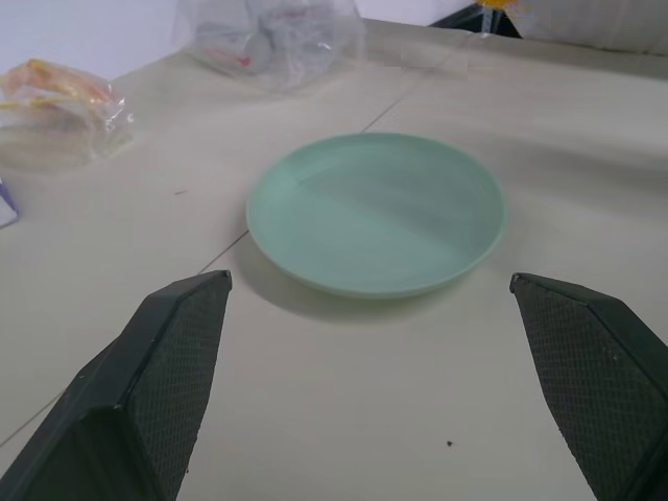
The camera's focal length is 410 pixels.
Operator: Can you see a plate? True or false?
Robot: True.
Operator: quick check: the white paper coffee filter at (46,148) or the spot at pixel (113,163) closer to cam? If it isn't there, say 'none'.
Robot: none
